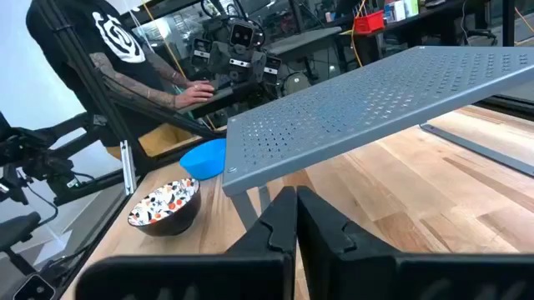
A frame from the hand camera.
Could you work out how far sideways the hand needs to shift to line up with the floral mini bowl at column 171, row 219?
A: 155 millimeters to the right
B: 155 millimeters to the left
B
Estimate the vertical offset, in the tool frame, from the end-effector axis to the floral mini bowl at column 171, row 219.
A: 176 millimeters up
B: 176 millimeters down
B
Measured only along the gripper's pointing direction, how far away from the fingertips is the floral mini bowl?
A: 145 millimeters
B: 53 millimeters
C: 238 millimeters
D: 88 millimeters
C
